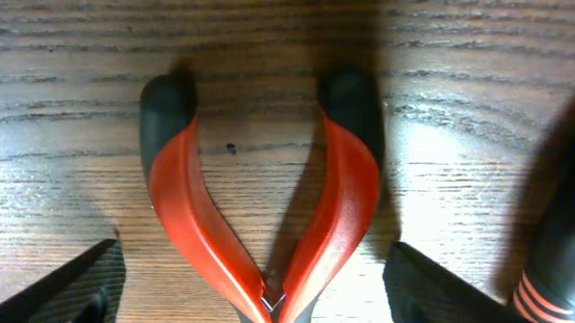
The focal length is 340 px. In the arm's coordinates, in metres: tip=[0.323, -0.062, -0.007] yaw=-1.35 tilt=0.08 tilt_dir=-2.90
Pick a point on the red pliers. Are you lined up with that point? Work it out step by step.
Red pliers: at (207, 243)
Going straight down, the gripper lands at: (253, 258)
Gap right in the picture ~ -0.011 m
Gap up in the picture ~ 0.015 m
Picture right, in the arm's axes = (cos(yaw), sin(yaw)) = (cos(-1.35), sin(-1.35)) = (0.219, -0.976)
Picture up, in the arm's axes = (-sin(yaw), cos(yaw)) = (0.976, 0.219)
Move = gap right * picture right + gap up * picture up = -0.011 * (0.219, -0.976) + 0.015 * (0.976, 0.219) = (0.012, 0.014) m
New position = tip + move = (0.323, -0.062) + (0.012, 0.014) = (0.335, -0.048) m
Distance to move = sqrt(0.012**2 + 0.014**2) = 0.018 m
Lined up (within 0.02 m)? 0.018 < 0.02, so yes
